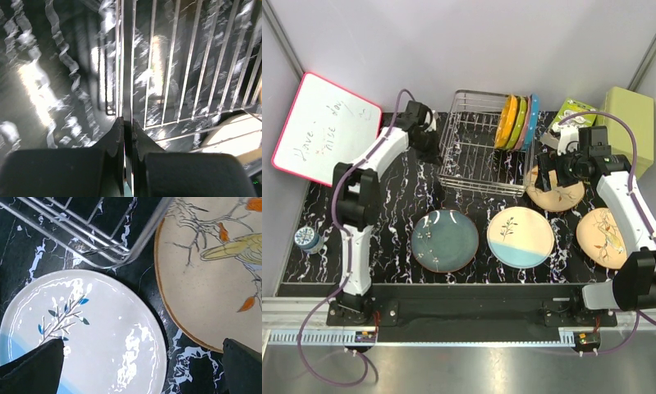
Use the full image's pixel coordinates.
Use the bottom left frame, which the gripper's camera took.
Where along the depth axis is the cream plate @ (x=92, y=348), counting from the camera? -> 329 millimeters
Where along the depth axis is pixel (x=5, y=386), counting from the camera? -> 89 millimeters
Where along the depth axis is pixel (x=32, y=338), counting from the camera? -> 343 millimeters
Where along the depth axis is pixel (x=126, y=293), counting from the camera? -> 309 millimeters
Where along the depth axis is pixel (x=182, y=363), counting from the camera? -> 318 millimeters
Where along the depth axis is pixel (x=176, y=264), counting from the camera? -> 294 millimeters
